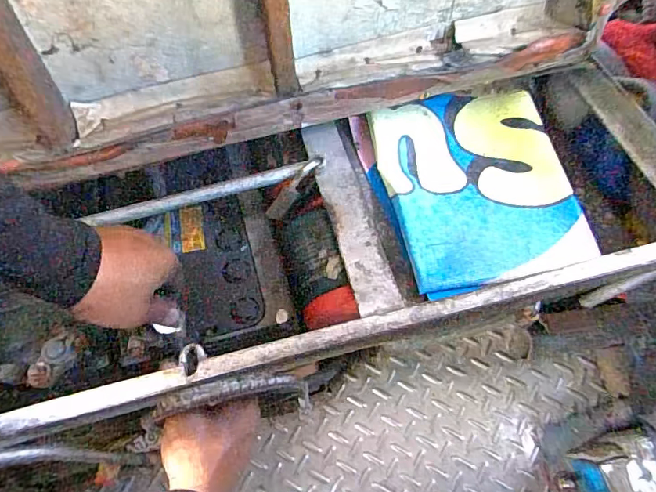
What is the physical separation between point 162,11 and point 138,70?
59 mm

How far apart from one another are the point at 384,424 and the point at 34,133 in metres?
0.492

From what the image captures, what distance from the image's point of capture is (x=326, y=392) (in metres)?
0.596

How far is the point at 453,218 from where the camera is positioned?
48.6cm

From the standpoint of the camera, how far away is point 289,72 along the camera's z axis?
43.0 centimetres

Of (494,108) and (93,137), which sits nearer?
(93,137)

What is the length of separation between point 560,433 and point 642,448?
91mm

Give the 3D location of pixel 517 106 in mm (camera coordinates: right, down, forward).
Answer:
(219, -160, 544)

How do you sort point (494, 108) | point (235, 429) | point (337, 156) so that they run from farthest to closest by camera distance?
point (494, 108) > point (337, 156) > point (235, 429)

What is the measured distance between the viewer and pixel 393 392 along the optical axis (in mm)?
597

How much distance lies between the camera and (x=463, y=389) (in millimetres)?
599

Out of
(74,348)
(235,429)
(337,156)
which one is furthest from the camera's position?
(337,156)

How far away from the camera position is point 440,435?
0.575 metres

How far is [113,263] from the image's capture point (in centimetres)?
33.4

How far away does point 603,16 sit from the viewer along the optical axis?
18.82 inches

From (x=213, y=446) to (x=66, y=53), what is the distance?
344 millimetres

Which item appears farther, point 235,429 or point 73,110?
point 73,110

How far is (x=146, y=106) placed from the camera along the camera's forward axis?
1.471 ft

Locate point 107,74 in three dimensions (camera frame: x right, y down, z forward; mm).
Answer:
(-196, -153, 420)

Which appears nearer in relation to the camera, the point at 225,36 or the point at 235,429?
the point at 235,429

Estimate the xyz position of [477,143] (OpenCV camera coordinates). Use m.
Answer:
(0.168, -0.115, 0.533)

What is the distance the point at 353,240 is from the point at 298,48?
0.193 meters

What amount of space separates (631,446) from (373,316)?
0.338 metres
